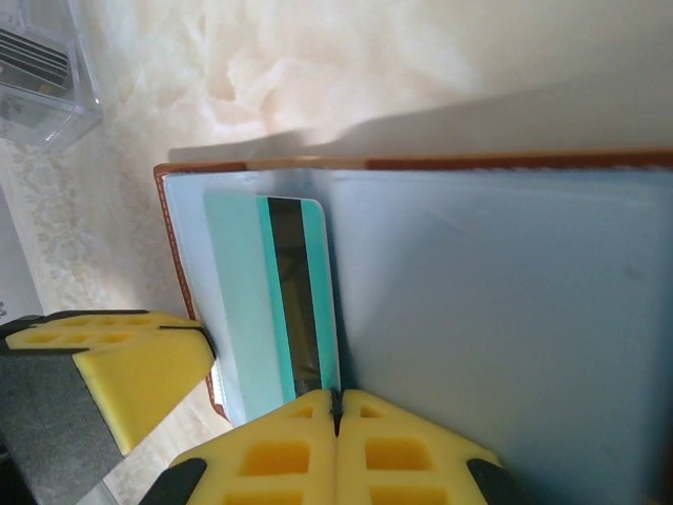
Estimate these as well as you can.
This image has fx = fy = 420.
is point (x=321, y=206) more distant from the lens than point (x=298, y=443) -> yes
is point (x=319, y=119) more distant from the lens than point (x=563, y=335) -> yes
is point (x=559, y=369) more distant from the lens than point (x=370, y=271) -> no
